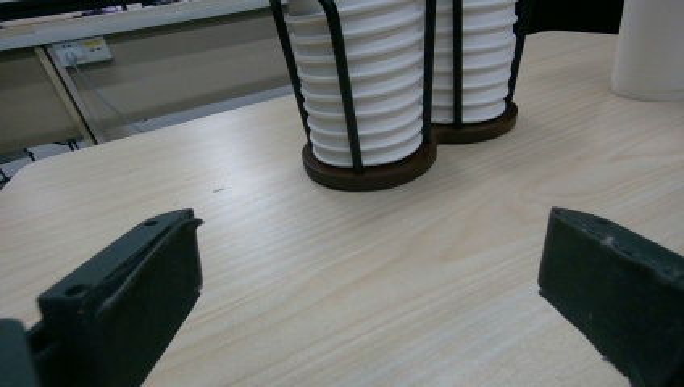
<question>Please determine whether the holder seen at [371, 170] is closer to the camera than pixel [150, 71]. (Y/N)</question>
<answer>Y.</answer>
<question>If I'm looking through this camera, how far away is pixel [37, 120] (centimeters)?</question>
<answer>Around 116.4 cm.</answer>
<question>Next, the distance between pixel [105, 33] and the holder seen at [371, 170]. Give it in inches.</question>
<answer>Around 51.8 in.</answer>
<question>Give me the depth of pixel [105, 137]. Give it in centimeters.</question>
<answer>Around 130.8 cm.</answer>
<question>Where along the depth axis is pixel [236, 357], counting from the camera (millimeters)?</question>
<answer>Around 146 mm.</answer>
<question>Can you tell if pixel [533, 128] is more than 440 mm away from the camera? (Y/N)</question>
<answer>N.</answer>
